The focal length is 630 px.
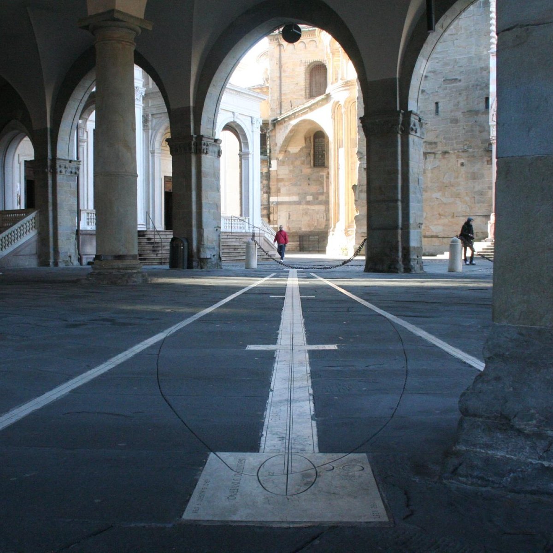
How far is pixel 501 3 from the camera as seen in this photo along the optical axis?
2.40m

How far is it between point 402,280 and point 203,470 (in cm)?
1176

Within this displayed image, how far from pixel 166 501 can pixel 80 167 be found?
29742 millimetres

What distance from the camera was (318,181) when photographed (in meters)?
45.5

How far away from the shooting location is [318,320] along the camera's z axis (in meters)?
6.62

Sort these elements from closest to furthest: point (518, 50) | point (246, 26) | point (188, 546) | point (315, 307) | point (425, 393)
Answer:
point (188, 546) → point (518, 50) → point (425, 393) → point (315, 307) → point (246, 26)

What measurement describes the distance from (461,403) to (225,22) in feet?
60.5

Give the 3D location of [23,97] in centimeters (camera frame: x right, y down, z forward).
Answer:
(-951, -670, 2367)

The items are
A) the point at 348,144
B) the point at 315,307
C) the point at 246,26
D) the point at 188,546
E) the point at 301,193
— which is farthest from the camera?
the point at 301,193

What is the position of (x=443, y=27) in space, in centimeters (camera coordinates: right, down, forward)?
(434, -646, 1638)

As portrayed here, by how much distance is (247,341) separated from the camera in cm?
520

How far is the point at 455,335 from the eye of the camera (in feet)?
18.0

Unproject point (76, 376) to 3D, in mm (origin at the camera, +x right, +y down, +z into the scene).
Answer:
(-1226, 612, 3869)

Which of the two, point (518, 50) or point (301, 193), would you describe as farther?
point (301, 193)

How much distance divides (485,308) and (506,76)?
5.84m

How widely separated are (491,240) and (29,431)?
26074mm

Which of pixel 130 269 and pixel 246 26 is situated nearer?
pixel 130 269

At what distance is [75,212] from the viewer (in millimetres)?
24594

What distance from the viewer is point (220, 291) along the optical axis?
36.2ft

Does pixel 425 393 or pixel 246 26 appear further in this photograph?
pixel 246 26

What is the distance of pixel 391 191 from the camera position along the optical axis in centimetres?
1655

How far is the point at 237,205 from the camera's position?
42.8 m

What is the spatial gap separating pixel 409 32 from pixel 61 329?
13.4 m
